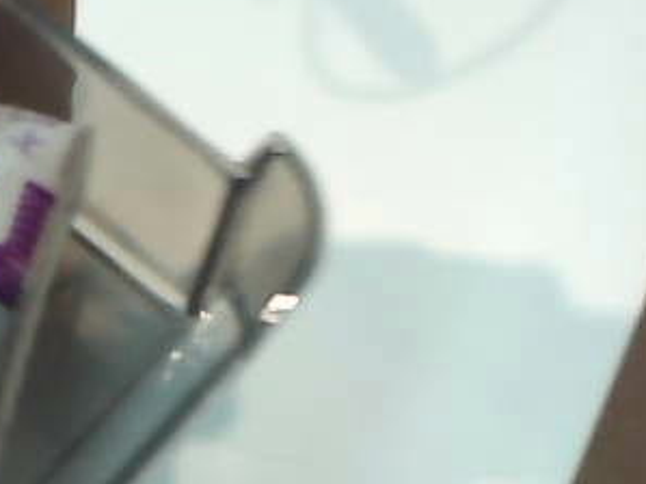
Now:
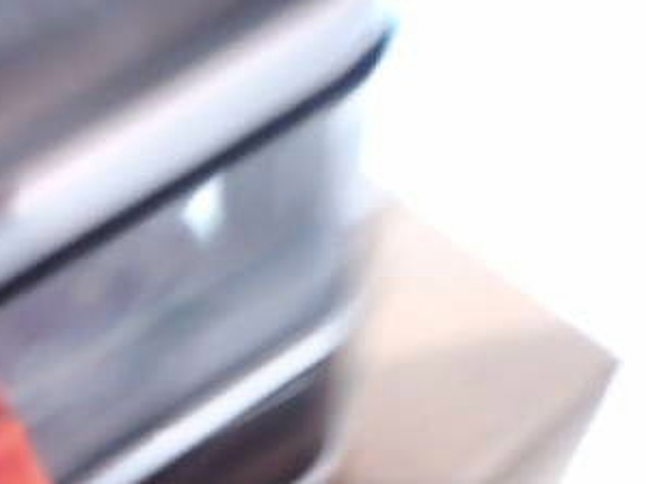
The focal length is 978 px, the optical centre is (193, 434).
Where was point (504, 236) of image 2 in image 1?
out of view
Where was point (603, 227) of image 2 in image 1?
out of view
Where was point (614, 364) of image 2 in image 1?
out of view
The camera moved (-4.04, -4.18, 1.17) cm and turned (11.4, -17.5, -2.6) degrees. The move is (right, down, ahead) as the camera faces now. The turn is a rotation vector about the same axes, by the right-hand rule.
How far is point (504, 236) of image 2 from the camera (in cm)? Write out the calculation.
Match in image 1: out of view, so can't triangulate
Depth ~ 31.7 cm
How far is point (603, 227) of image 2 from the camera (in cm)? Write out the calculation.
Match in image 1: out of view, so can't triangulate
Depth ~ 31.4 cm
